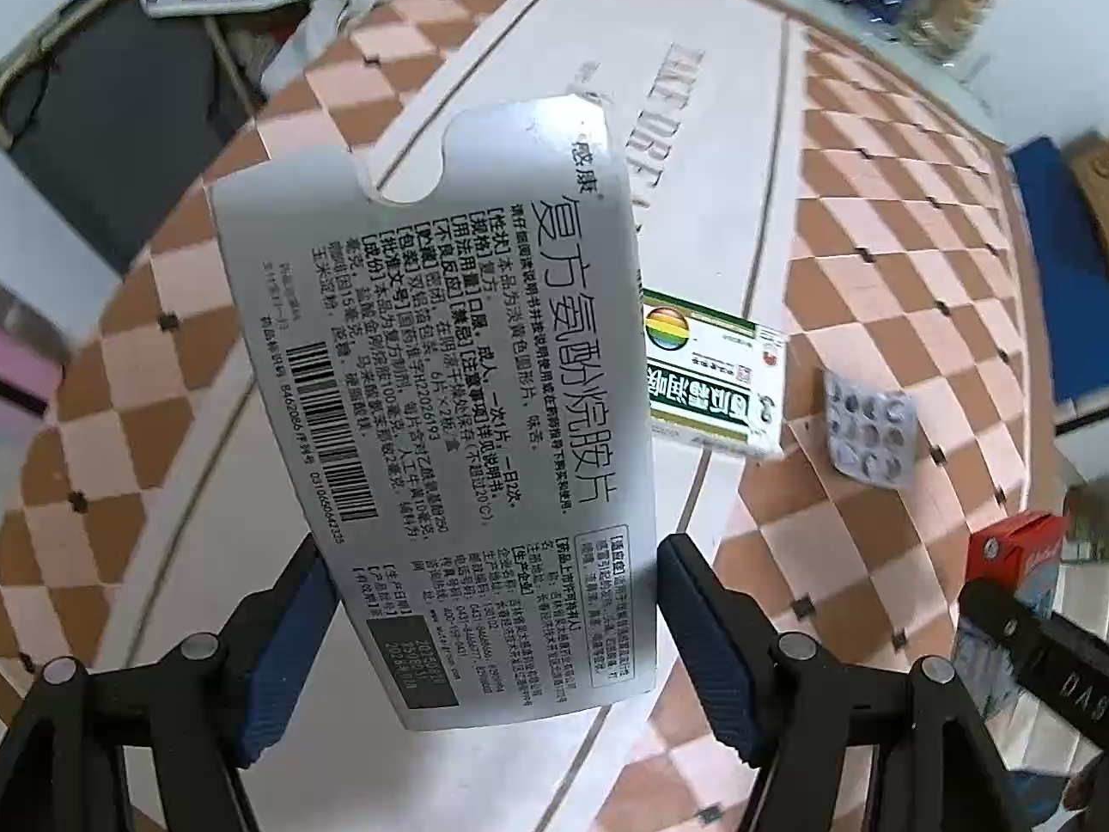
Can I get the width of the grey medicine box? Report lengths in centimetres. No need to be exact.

The grey medicine box is roughly 6 centimetres across.

